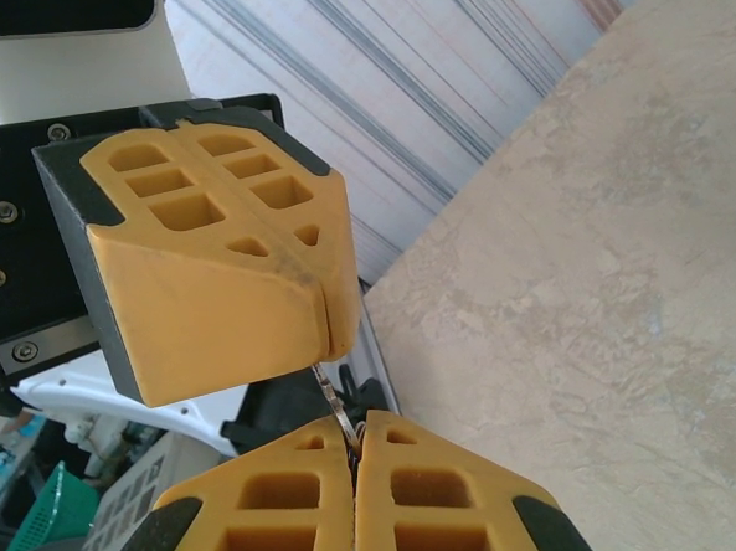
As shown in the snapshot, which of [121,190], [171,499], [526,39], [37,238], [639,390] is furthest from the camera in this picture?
[526,39]

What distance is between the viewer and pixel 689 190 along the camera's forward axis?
0.356m

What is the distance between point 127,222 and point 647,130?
0.459 metres

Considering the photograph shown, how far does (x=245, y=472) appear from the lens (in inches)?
2.79

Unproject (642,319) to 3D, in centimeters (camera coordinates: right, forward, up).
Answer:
(18.7, 33.3, -3.0)

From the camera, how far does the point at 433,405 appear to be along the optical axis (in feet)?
1.469

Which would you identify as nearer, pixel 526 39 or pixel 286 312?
pixel 286 312

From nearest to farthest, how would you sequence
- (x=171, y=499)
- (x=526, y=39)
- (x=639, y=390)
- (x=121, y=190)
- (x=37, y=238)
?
1. (x=171, y=499)
2. (x=121, y=190)
3. (x=37, y=238)
4. (x=639, y=390)
5. (x=526, y=39)

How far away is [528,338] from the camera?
403 mm

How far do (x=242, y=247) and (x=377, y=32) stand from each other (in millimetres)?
555

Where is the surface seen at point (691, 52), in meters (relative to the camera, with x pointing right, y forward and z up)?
(0.287, 0.427, 0.198)

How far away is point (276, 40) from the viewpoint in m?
0.544

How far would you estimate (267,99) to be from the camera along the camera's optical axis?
0.149m

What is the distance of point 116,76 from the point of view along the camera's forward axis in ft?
0.398

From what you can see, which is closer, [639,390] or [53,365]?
[53,365]

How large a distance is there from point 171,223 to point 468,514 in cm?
6.6

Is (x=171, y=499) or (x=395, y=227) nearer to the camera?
(x=171, y=499)

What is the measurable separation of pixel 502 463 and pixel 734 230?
0.729ft

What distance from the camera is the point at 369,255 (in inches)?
27.53

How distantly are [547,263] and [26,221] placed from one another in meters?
0.399

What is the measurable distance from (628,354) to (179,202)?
0.326 metres

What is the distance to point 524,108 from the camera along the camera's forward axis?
2.089 feet

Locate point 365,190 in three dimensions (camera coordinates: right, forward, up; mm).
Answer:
(-4, 653, 115)
